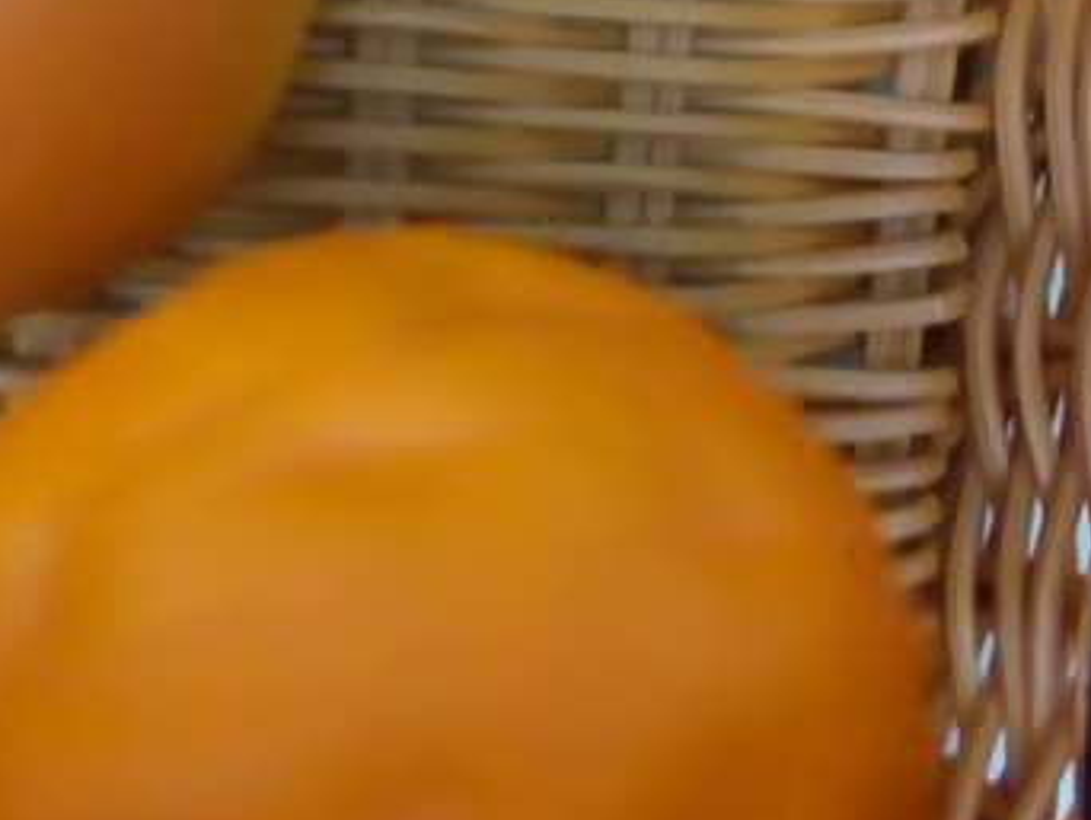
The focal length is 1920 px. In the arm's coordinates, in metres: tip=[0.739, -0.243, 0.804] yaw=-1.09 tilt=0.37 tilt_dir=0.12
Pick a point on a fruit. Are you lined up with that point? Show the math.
Fruit: at (228, 716)
Where the gripper would land: (416, 674)
Gap right in the picture ≈ -0.012 m
Gap up in the picture ≈ 0.001 m
Picture right, in the arm's axes = (cos(yaw), sin(yaw)) = (cos(-1.09), sin(-1.09)) = (0.462, -0.887)
Picture up, in the arm's axes = (-sin(yaw), cos(yaw)) = (0.887, 0.462)
Move = gap right * picture right + gap up * picture up = -0.012 * (0.462, -0.887) + 0.001 * (0.887, 0.462) = (-0.005, 0.011) m
Goal = tip + move = (0.739, -0.243) + (-0.005, 0.011) = (0.734, -0.232) m
Distance to move = sqrt((-0.005)^2 + 0.011^2) = 0.012 m
Lined up (within 0.02 m)? 0.012 < 0.02, so yes
